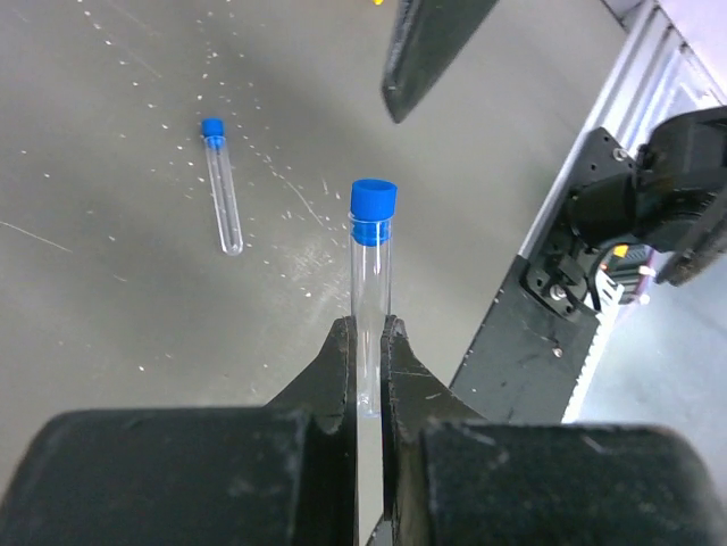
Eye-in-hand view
Range to the blue cap seen at (372, 228)? In mm, please. -> 122 millimeters
Which is farther out, the spot at pixel (687, 85) or the spot at pixel (342, 347)? -> The spot at pixel (687, 85)
Quick one: depth of the spot at pixel (569, 101)? In mm, please. -> 444 millimeters
